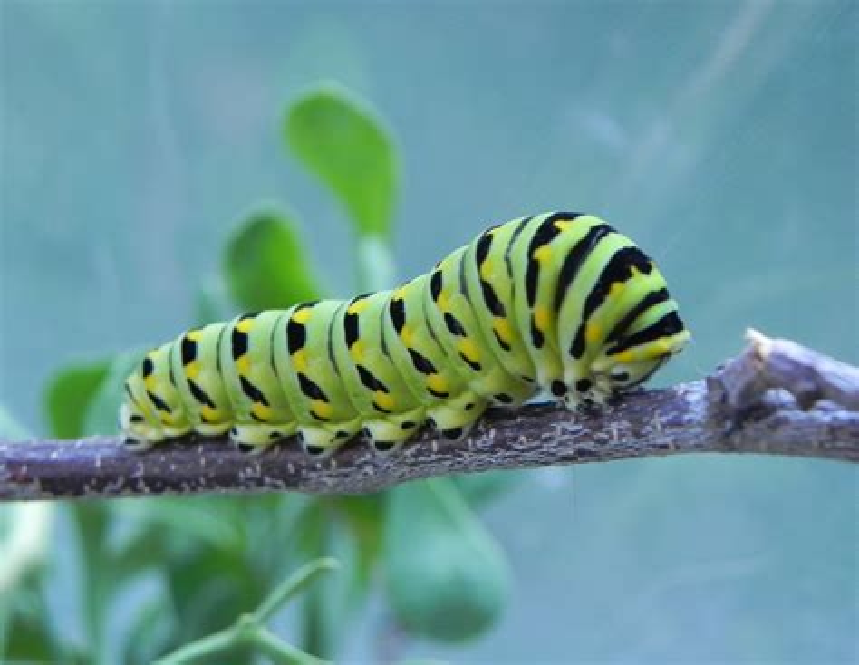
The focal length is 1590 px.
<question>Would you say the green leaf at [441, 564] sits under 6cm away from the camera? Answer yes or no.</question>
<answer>No</answer>
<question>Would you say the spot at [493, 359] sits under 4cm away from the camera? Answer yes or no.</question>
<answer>No</answer>
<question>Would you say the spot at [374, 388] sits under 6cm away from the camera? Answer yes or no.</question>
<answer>No</answer>
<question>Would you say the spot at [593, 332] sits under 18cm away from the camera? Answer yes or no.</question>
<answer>Yes</answer>
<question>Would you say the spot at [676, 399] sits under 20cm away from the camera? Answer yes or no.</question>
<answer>Yes</answer>
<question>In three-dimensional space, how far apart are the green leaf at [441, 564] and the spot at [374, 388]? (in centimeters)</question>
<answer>3.8cm</answer>
